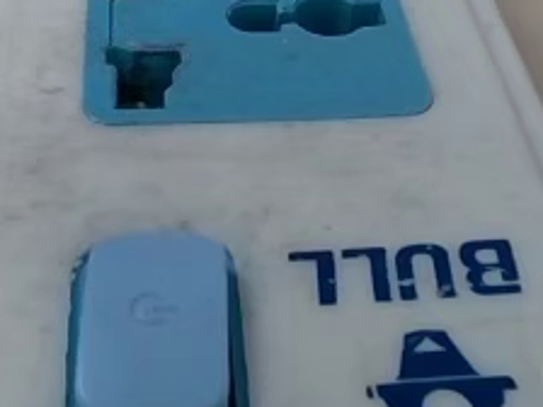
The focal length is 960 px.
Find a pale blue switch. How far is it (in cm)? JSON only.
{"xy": [151, 374], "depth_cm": 6.5}
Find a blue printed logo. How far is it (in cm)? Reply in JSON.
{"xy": [430, 369], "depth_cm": 6.8}
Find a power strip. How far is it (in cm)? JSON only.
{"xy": [270, 204], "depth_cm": 7.9}
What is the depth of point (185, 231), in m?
0.077
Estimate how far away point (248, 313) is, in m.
0.072
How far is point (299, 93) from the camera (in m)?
0.089
